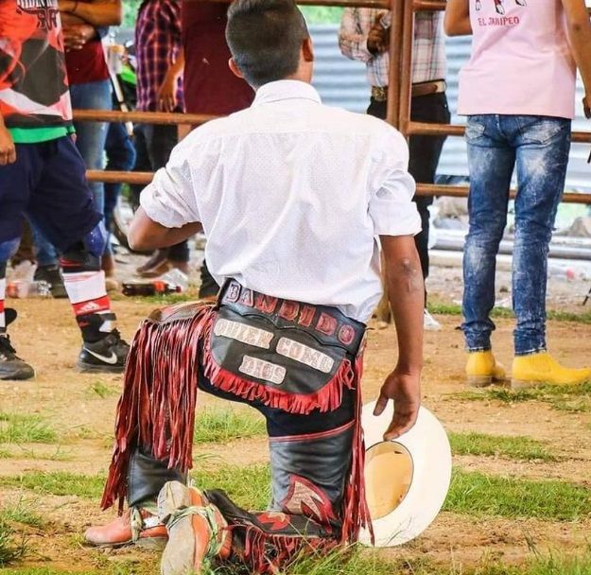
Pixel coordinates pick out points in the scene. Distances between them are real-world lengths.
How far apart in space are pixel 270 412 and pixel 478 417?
10.8 ft

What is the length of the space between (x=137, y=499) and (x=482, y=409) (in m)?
3.40

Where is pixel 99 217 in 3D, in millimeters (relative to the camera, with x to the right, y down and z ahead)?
(-717, -255, 9027)

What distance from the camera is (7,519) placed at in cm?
547

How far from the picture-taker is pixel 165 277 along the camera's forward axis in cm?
1347

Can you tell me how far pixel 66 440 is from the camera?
7347mm

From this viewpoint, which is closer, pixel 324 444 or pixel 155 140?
pixel 324 444

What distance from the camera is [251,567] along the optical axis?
471 centimetres

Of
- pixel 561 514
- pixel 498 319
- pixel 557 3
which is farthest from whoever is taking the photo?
pixel 498 319

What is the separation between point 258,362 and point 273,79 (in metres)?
0.61

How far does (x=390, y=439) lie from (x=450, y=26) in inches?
168

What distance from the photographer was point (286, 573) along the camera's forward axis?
4703 mm

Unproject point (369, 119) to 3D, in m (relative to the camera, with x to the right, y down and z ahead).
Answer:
(0.15, -0.33, 4.87)

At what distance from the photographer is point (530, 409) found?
839 centimetres

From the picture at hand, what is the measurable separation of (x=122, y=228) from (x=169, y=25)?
107 inches

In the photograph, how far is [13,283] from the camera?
12661 mm

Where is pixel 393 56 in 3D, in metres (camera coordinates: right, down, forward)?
(0.45, -1.05, 11.24)

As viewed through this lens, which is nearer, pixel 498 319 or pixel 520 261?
pixel 520 261

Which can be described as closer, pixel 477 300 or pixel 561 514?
pixel 561 514

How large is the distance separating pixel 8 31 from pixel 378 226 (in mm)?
3799

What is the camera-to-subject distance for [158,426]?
5042 millimetres

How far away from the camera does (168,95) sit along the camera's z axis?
1335cm

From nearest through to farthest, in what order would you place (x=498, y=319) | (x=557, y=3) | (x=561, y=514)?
(x=561, y=514)
(x=557, y=3)
(x=498, y=319)
